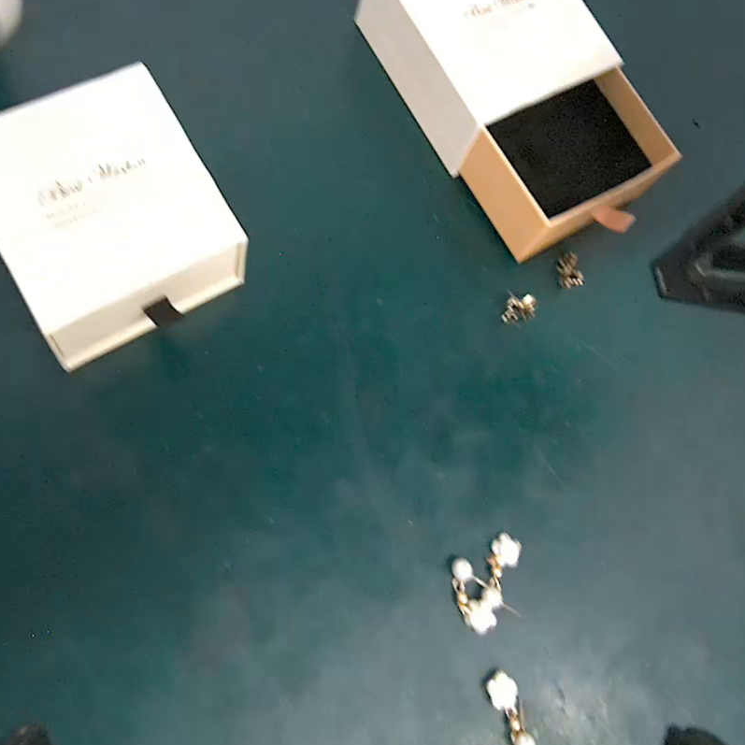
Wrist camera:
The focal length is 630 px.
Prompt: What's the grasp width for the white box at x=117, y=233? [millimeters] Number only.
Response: 75

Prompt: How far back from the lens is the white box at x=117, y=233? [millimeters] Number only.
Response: 217

